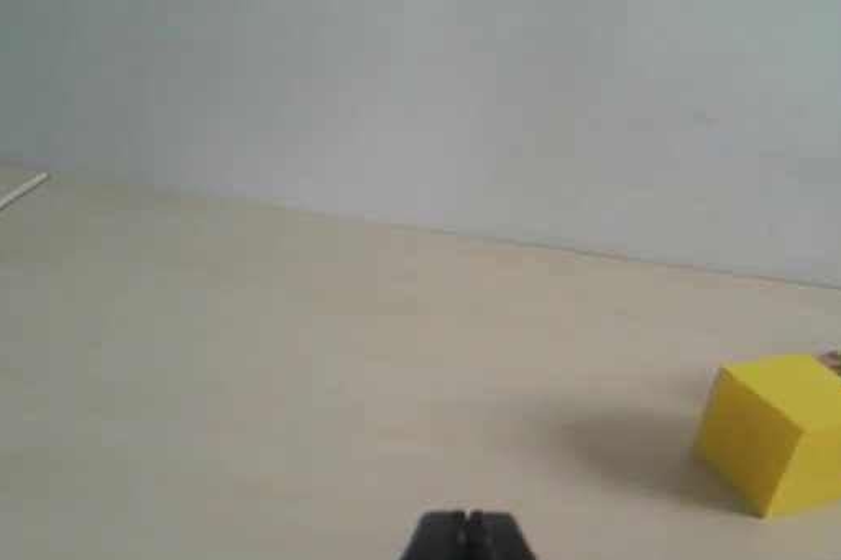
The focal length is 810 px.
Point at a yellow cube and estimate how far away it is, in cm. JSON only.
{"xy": [789, 431], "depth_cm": 39.2}
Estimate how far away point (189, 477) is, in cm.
38.7
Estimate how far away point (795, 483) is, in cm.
41.0
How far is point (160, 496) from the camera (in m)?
0.373
